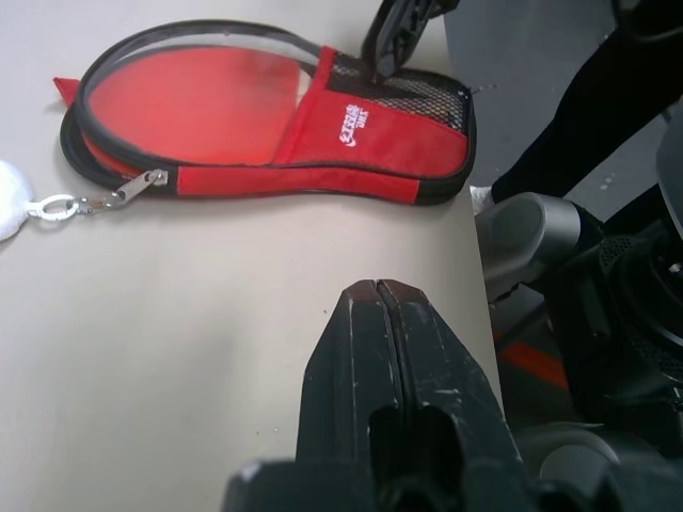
When you look at this photo, can you tell me which of the two, the surface at (403,307) or the surface at (273,63), is positioned farther away from the camera that took it?
Answer: the surface at (273,63)
How far is the surface at (508,474) from where the picture was taken? No need to be exact.
Answer: 6 cm
The surface at (552,457) further away than the surface at (82,205)?
Answer: yes
How far is the surface at (552,457) to the surface at (243,344)? No need to be exact.
Answer: 24 cm
distance from camera to the surface at (629,321)? No need to be exact.
Answer: 32 cm
How far into the scene is the surface at (243,344), counting from the camera? No need to be exact.
Answer: 21 cm
Report the point-to-point distance between the surface at (629,321) and the surface at (403,307). No need to be exact.
Answer: 32 cm
